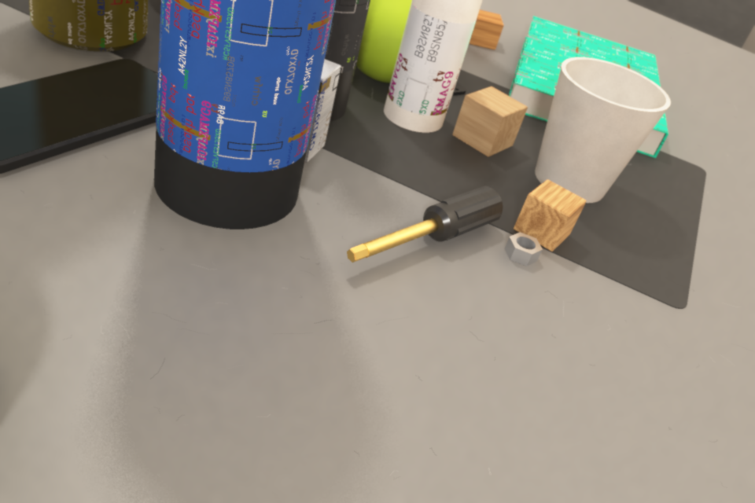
**Question:** Which is closer: the cube at 487,30, the surface at 418,322?
**Answer:** the surface at 418,322

**Question:** distance camera the nut at 523,249
**Answer:** 44.5 cm

**Question:** What is the distance between the camera and the surface at 539,239?
**Answer:** 46.8 cm

**Question:** What's the depth of the cup at 596,125 in this frame?
**Answer:** 48.1 cm

**Question:** Estimate depth: the surface at 197,76.
**Answer:** 35.5 cm

**Question:** Please compute the straight-line distance between the cube at 487,30 and the cup at 596,125.
**Answer:** 28.2 cm

